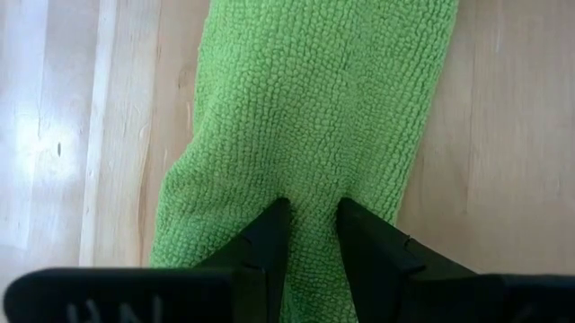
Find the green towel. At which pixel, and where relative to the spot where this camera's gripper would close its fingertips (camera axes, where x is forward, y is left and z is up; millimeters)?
(313,194), offset (-9, 2, 9)

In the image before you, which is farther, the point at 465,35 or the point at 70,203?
the point at 70,203

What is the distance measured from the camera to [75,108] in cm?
16.2

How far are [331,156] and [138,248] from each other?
0.108 metres

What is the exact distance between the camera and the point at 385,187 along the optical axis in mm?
98

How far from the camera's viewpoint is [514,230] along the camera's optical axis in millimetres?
90

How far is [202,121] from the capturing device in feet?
0.349

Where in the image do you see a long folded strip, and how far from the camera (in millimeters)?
(314,90), 98 millimeters

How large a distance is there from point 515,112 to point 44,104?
23.3 centimetres

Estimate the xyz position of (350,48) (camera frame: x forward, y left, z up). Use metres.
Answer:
(0.098, -0.020, 0.039)

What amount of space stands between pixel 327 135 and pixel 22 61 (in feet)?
0.673

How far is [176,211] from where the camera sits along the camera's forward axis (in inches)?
4.09

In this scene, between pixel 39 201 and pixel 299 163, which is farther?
pixel 39 201

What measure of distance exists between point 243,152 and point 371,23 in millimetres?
62

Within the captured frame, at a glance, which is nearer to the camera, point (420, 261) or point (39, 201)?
point (420, 261)

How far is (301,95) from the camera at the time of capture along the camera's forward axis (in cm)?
9.8

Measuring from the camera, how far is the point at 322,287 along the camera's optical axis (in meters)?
0.101

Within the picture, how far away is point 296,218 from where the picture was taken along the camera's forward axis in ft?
0.334

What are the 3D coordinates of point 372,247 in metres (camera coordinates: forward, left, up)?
(0.073, -0.021, -0.021)
